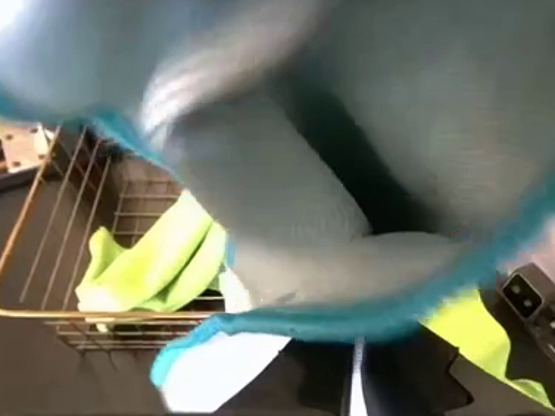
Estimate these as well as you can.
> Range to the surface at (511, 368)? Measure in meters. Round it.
Roughly 0.46 meters from the viewpoint.
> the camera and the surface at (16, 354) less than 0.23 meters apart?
No
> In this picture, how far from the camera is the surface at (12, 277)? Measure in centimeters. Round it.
Roughly 54 centimeters from the viewpoint.
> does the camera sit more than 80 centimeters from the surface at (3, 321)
No
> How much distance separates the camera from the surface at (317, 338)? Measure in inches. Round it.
Its depth is about 3 inches.
